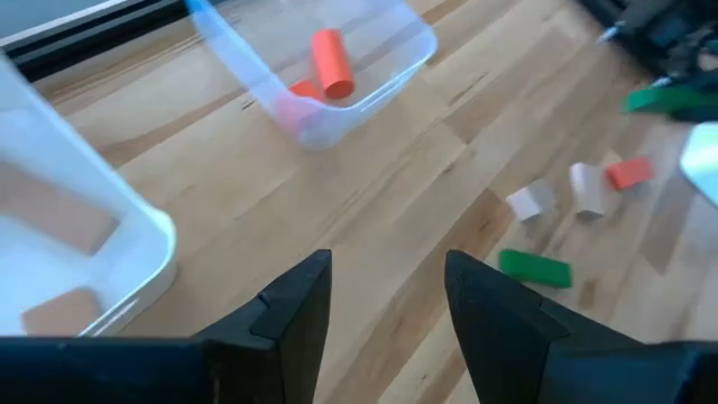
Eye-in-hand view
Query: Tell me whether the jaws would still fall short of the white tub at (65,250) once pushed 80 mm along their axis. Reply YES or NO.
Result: YES.
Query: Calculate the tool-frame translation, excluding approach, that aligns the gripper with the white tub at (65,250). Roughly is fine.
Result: Left: 21 cm, down: 6 cm.
